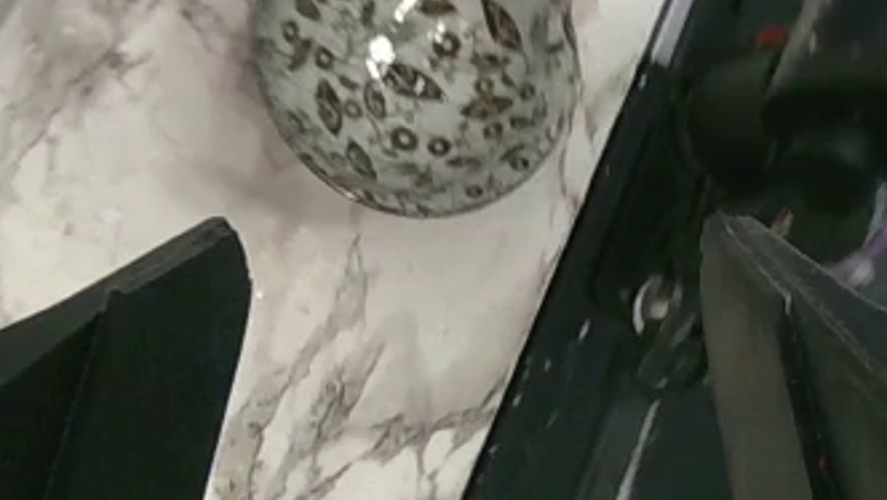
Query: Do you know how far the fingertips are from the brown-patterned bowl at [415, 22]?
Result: Roughly 204 mm.
